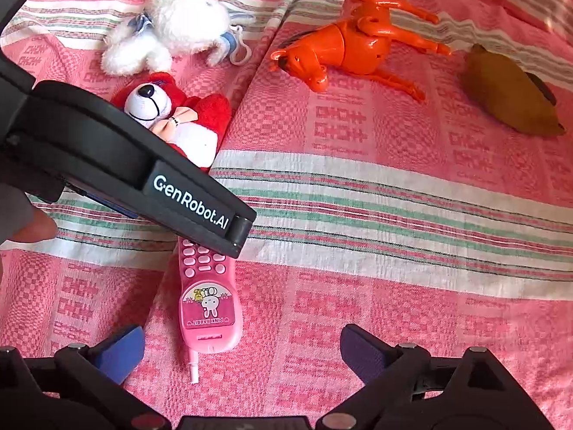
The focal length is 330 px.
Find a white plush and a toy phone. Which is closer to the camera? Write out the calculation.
White plush: at (188, 21), depth ≈ 22.3 cm
Toy phone: at (210, 304), depth ≈ 17.8 cm
Compare the depths: 17.8 < 22.3
Closer: toy phone
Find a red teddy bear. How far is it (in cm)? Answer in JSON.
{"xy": [193, 125], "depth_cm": 21.3}
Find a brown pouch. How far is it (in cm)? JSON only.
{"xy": [493, 82], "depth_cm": 18.8}
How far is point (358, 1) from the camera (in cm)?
21.3
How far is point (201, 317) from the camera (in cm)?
17.6
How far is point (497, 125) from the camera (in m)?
0.206
